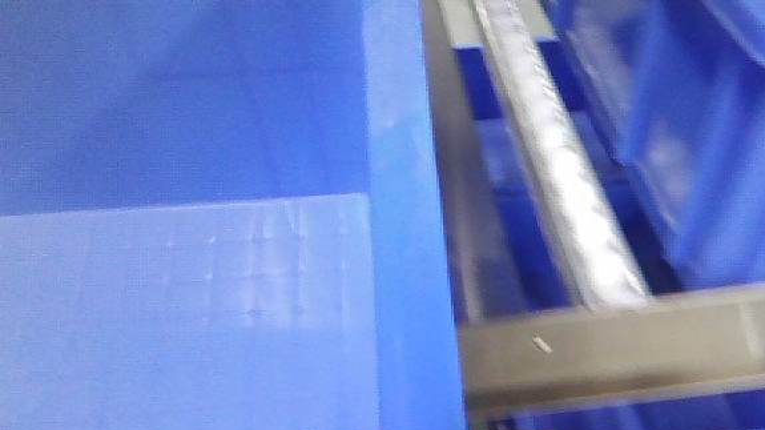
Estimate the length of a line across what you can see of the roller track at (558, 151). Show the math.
True span ≈ 4.6 cm
Endpoints: (523, 168), (580, 141)
Span in the image = √((580 − 523)² + (168 − 141)²) = 63 px
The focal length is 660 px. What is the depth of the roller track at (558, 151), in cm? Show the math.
Distance from the camera = focal length × true span / span in the image = 660 × 4.6 / 63 = 48.2 cm
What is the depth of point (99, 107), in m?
0.275
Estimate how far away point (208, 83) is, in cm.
26.8
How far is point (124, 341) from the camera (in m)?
0.302
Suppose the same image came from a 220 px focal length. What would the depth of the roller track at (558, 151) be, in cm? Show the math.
Distance from the camera = focal length × true span / span in the image = 220 × 4.6 / 63 = 16.1 cm
